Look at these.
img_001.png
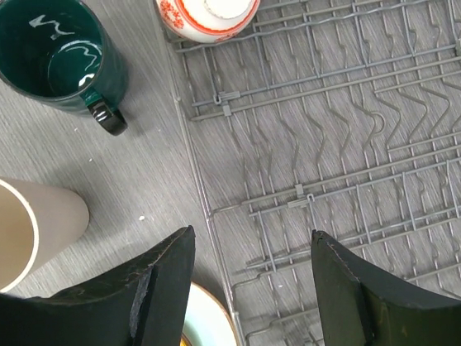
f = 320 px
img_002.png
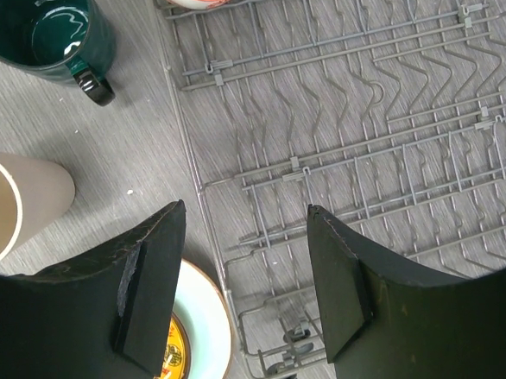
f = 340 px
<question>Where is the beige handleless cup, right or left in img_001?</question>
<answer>left</answer>
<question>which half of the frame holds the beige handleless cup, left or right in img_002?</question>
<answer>left</answer>
